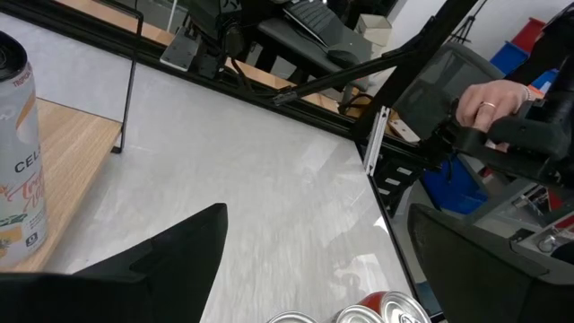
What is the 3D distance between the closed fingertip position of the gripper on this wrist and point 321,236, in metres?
0.34

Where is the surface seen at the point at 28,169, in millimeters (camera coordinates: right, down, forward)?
(-150, 3, 164)

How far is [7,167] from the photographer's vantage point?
0.15 meters

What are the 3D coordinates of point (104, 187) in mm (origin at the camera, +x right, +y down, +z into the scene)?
(-214, 27, 332)

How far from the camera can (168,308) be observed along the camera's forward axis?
0.07 metres

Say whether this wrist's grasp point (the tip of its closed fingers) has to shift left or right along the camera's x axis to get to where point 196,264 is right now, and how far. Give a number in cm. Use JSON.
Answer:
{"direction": "left", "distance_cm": 3.6}

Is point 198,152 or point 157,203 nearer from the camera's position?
point 157,203

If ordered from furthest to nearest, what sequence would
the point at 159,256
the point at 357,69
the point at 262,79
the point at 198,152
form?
the point at 262,79 → the point at 357,69 → the point at 198,152 → the point at 159,256

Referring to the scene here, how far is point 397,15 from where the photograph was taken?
2.98m

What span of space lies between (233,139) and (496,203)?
2123mm

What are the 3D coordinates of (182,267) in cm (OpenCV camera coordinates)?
(-2.7, 2.6, 7.2)

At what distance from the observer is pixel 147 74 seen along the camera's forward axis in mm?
519

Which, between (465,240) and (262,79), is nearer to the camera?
(465,240)

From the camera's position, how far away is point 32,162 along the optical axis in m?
0.17

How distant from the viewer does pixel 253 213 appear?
1.340 ft

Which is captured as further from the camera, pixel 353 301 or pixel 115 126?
pixel 353 301

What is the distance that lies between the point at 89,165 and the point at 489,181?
8.550 feet

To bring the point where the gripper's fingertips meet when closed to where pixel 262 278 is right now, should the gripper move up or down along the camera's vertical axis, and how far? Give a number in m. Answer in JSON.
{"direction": "down", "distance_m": 0.117}

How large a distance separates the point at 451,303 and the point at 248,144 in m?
0.45

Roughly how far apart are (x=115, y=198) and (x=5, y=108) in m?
0.22

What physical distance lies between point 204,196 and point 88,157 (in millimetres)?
142

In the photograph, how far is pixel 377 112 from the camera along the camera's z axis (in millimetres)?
651

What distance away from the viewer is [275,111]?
62.9cm

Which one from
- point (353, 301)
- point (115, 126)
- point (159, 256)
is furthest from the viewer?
point (353, 301)

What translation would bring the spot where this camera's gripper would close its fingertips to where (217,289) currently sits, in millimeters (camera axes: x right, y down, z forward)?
(-88, 116, 203)

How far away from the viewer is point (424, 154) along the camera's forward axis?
788 millimetres

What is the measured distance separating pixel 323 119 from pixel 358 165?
13.5cm
